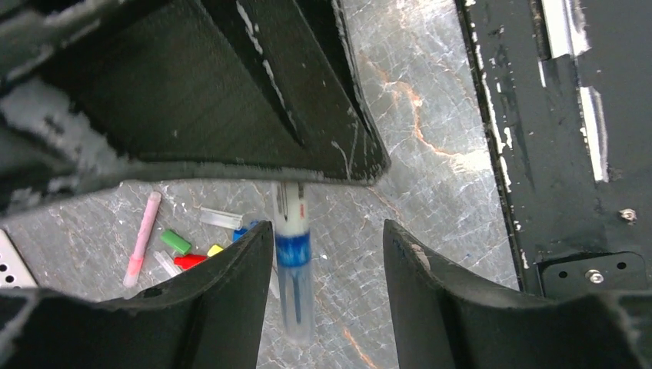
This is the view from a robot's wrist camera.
[INFO] left/right shift for the pink pen at <130, 280>: left by 8.7 inches
[INFO] the blue pen at <291, 211> lateral offset from the gripper axis: left by 0.4 inches
[INFO] the pink pen at <130, 280> along-axis offset from the fingertips: 2.9 inches
